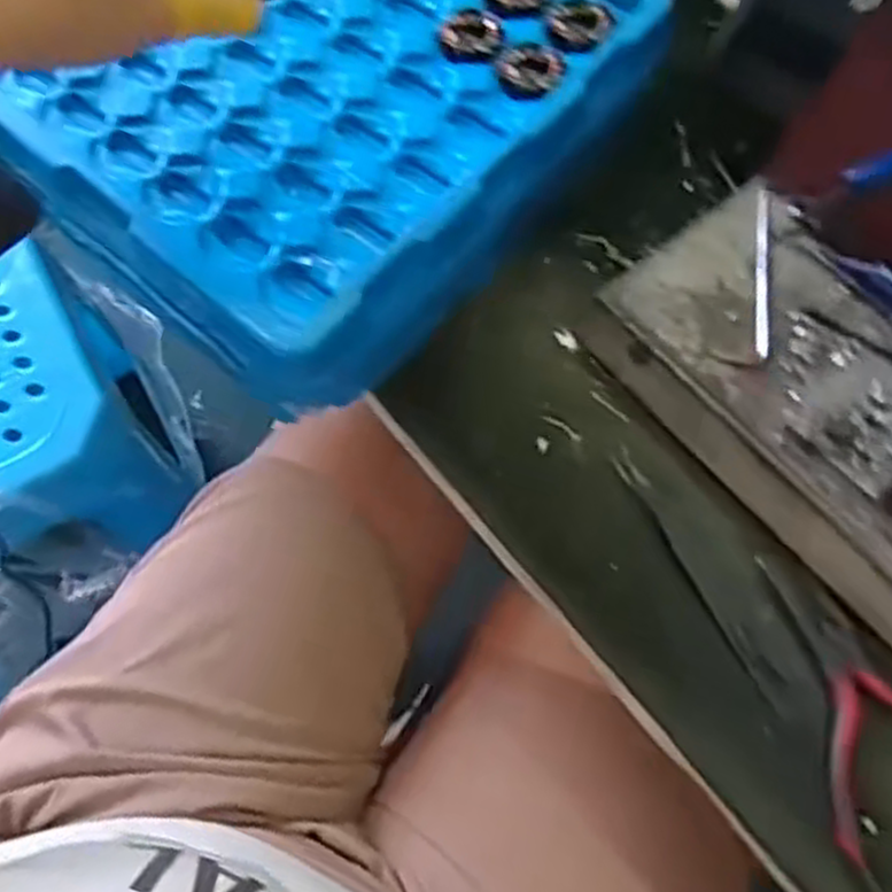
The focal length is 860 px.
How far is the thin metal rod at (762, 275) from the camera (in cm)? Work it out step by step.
Edge pixels: (763, 188), (763, 362)
Real span ~ 7.4 cm
Span in the image = 362 - 188 = 174 px
Distance = focal length * real span / span in the image = 860 * 7.4 / 174 = 36.6 cm
